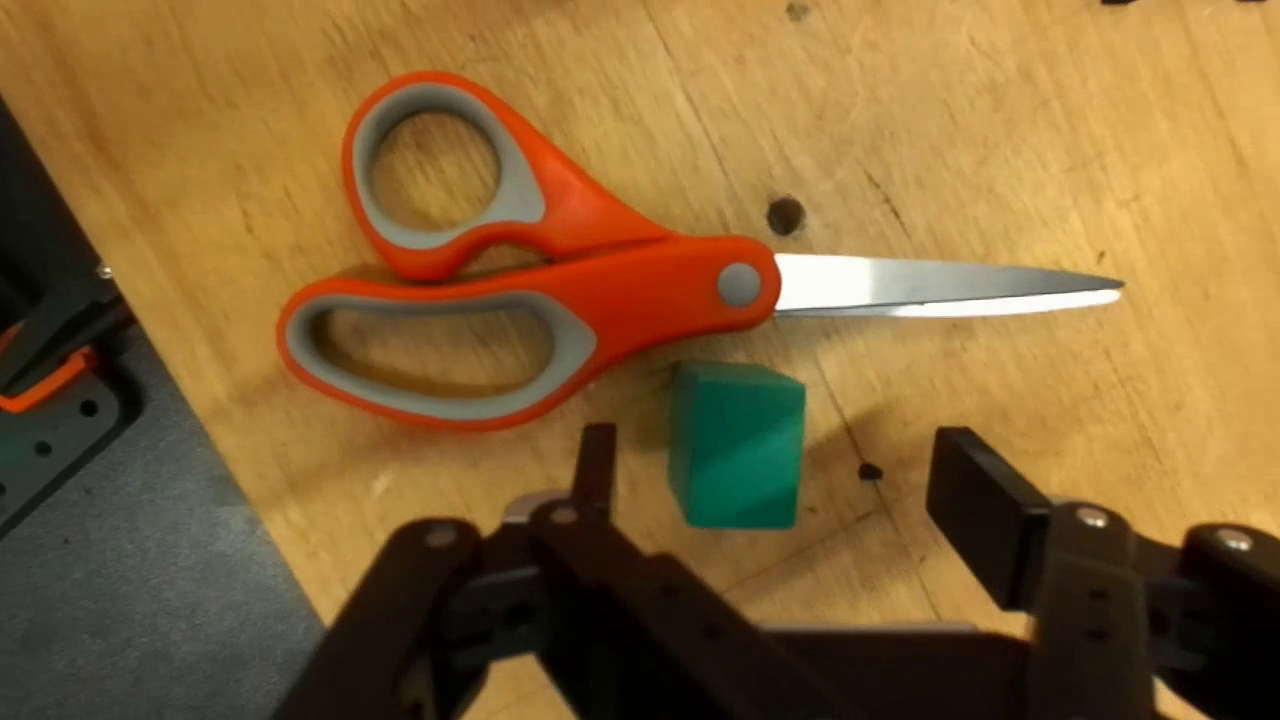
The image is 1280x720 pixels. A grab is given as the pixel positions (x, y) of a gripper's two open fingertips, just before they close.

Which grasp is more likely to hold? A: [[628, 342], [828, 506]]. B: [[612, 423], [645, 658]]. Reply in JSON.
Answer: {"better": "A", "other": "slips"}

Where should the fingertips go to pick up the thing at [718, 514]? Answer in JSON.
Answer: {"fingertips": [[628, 432], [816, 432]]}

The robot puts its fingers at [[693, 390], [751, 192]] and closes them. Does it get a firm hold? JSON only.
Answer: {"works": false, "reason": "blocked"}

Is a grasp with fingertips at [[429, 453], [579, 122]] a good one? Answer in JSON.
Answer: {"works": true}

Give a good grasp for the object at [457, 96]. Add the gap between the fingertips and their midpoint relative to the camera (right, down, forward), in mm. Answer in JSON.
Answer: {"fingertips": [[515, 459], [589, 124]], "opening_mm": 83, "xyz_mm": [-22, -17, 177]}

